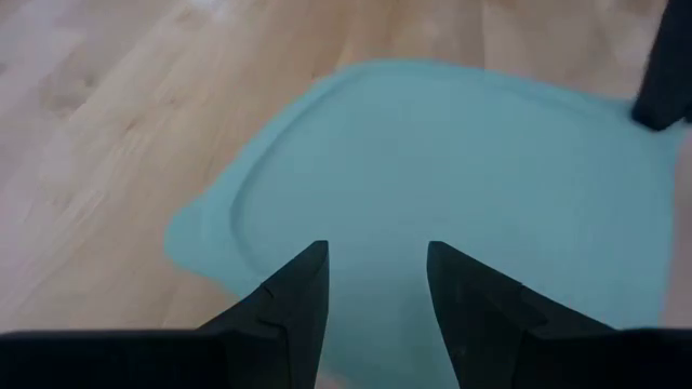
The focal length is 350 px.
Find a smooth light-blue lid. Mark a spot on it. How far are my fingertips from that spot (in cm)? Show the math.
Where the fingertips would meet: at (381, 259), depth ~ 11.0 cm
Smooth light-blue lid: at (454, 185), depth ~ 24.4 cm
Forward = object depth - fingertip depth = 24.4 - 11.0 = 13.4 cm
Right of the fingertips ~ 6.4 cm
Down from the fingertips ~ -2.8 cm
Distance = sqrt(forward**2 + right**2 + down**2) = sqrt(13.4**2 + 6.4**2 + (-2.8)**2) = 15.1 cm
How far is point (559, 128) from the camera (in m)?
0.283
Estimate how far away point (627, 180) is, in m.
0.258
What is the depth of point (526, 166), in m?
0.257
